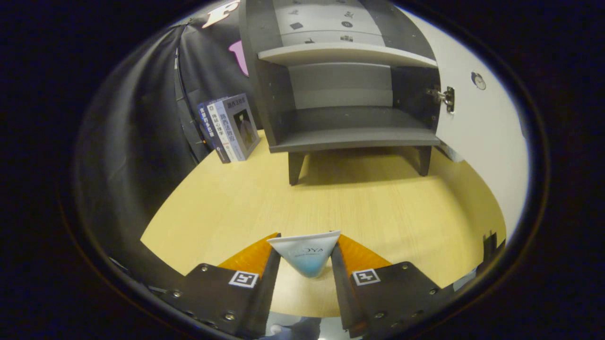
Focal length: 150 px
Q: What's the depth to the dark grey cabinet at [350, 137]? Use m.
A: Somewhere near 0.26m.
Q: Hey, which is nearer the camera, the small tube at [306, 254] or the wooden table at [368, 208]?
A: The small tube is closest.
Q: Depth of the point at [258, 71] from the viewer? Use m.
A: The point at [258, 71] sits about 0.18m away.
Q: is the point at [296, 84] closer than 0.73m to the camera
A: Yep.
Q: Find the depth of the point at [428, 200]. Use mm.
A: Depth: 254mm.
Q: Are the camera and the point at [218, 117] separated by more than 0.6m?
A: Nope.
